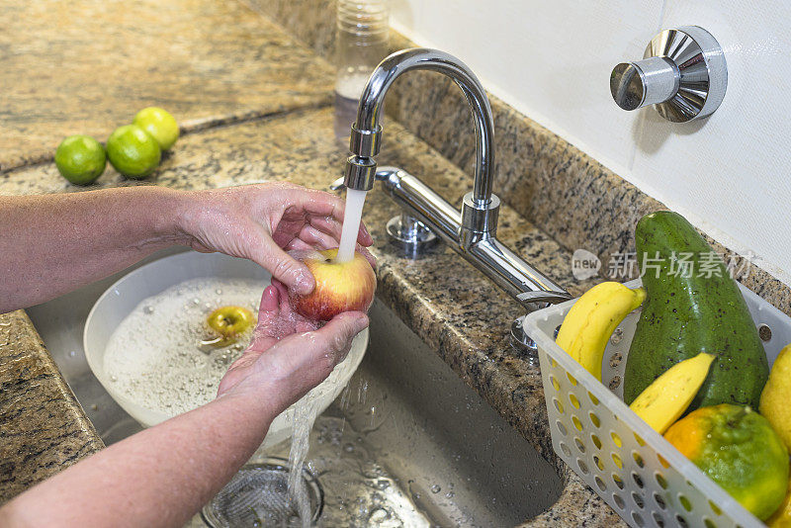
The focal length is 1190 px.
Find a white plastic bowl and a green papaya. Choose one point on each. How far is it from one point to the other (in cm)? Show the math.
White plastic bowl: at (164, 281), depth ≈ 122.4 cm
Green papaya: at (691, 315), depth ≈ 86.1 cm
Gap across the image ≈ 45.3 cm
Depth gap = 122.4 - 86.1 = 36.3 cm
Distance = √(gap across the image² + depth gap²) = √(45.3² + 36.3²) = 58.0 cm
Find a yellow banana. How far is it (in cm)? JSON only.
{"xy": [596, 322], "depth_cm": 88.1}
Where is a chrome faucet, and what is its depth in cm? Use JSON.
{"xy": [426, 201], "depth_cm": 111.8}
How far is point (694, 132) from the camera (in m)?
1.00
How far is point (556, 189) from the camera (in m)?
1.15
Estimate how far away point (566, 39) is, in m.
1.10
